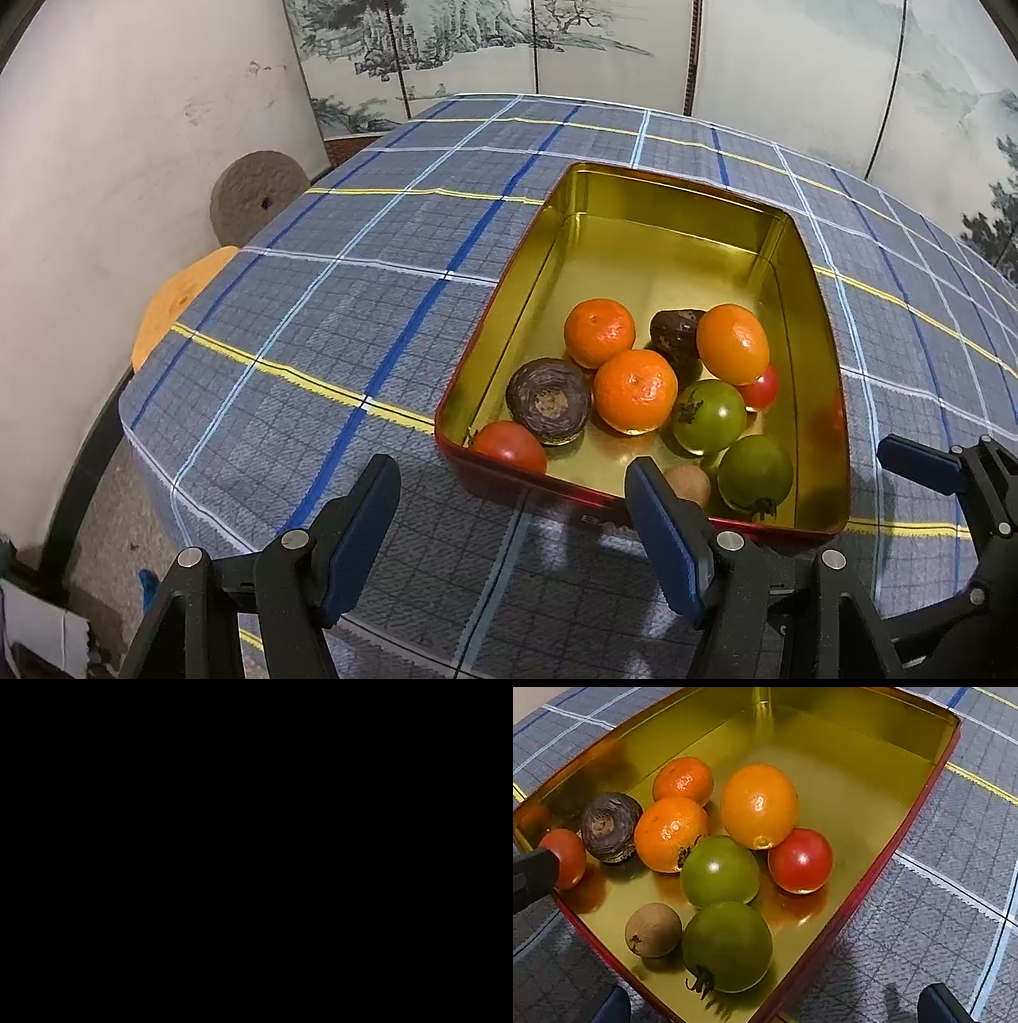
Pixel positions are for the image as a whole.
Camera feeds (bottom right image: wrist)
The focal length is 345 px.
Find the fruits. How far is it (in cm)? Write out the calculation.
Position in the image: (715, 842)
Endpoints: (680, 876), (758, 865)
Size in the image = √((758 - 680)² + (876 - 865)²) = 79 px
Physical size ≈ 3.5 cm
Distance = focal length · physical size / size in the image = 345 · 3.5 / 79 = 15.3 cm
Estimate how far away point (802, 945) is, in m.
0.157
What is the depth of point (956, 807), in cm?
20.3
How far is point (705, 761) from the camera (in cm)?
23.5
